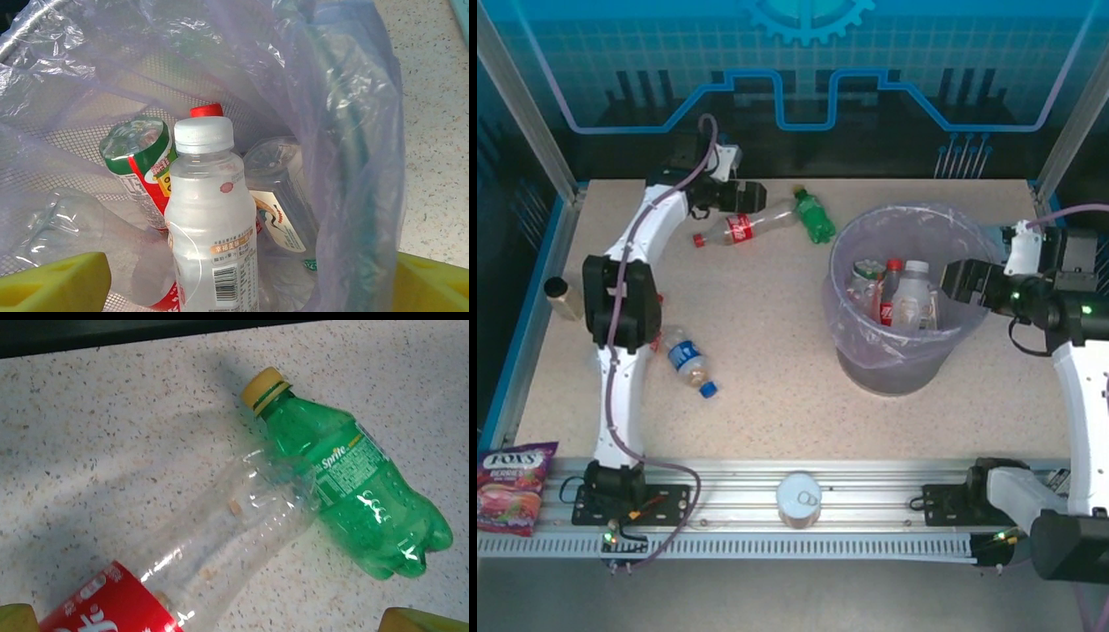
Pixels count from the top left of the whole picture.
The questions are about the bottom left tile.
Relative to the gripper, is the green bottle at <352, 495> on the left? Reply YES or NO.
NO
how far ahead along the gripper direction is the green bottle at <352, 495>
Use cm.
11.9 cm
